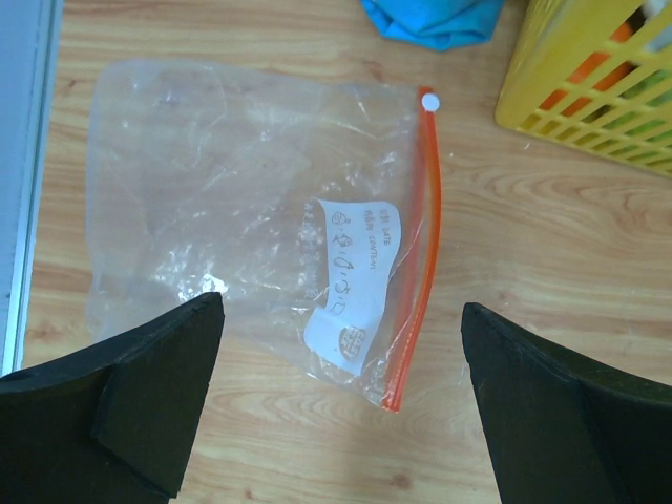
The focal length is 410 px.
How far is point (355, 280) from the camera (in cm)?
27.7
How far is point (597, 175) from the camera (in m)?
0.34
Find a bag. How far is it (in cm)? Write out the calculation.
Location: (280, 193)
Edge pixels: (87, 210), (436, 253)
Span in pixels = sqrt((436 - 87)^2 + (253 - 210)^2) = 352 px
True span ≈ 31.1 cm
Depth = focal length * true span / span in pixels = 410 * 31.1 / 352 = 36.2 cm
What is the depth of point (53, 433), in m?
0.06
